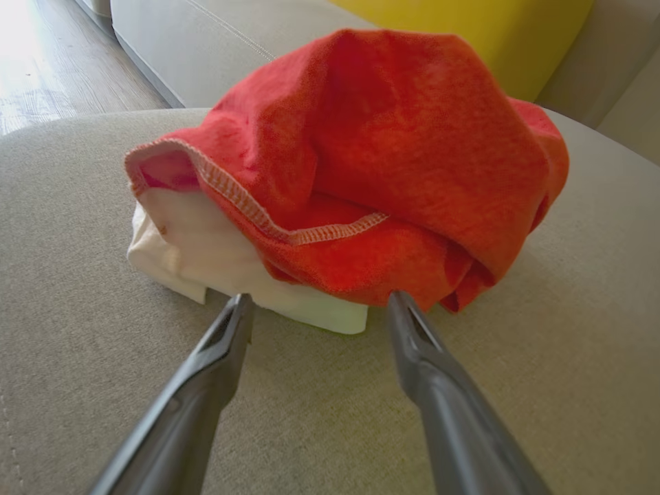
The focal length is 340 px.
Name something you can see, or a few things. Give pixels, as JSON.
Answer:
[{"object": "seat", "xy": [599, 309]}, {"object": "white panel", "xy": [231, 253]}]

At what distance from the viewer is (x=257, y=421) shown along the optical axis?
0.425 feet

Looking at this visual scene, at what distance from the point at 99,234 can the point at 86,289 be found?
1.44 inches

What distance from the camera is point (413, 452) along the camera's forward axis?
0.14 m

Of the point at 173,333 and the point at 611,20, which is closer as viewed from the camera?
the point at 173,333

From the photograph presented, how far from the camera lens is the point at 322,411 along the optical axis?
14.0 cm

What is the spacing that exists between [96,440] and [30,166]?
194mm

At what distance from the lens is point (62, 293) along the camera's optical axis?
0.16 metres

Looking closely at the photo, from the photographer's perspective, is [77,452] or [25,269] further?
[25,269]

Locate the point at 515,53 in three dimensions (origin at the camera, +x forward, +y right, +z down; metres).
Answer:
(0.744, 0.408, -0.426)

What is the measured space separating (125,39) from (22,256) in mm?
1258

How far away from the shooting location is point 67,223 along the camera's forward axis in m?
0.18

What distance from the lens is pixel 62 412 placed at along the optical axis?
12.5 centimetres

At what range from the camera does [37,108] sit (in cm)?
86.2

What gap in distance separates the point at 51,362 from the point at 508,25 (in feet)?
3.08

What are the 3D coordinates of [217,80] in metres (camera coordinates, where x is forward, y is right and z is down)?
(0.689, -0.231, -0.345)

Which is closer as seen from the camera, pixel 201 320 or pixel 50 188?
pixel 201 320

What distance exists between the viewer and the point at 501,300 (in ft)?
0.69
